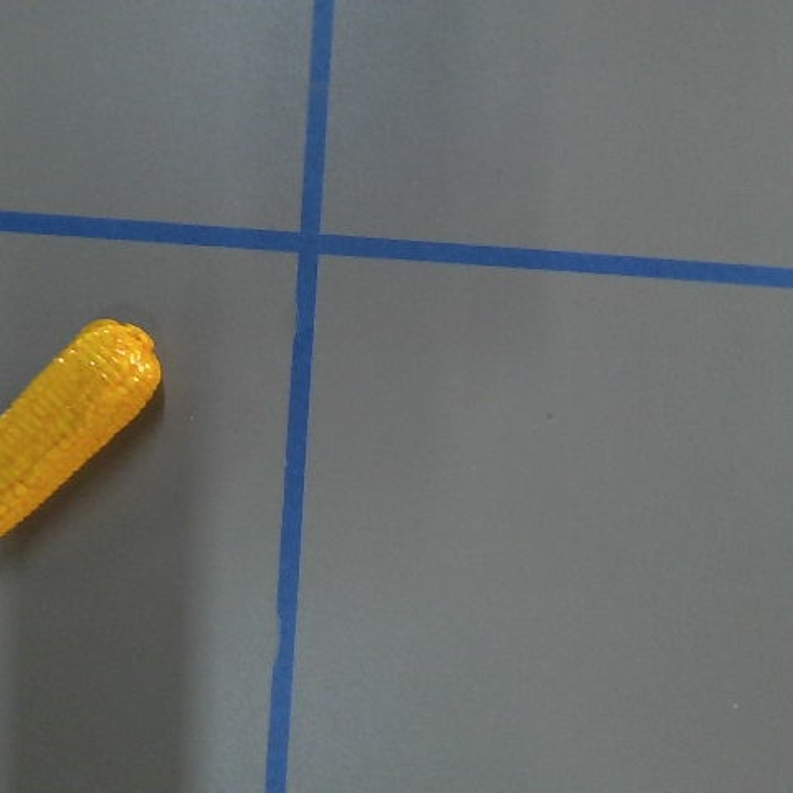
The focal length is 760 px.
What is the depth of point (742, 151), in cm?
39.1
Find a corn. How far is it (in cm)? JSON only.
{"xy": [103, 379], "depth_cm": 33.0}
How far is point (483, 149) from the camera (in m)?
0.385
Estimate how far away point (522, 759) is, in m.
0.376
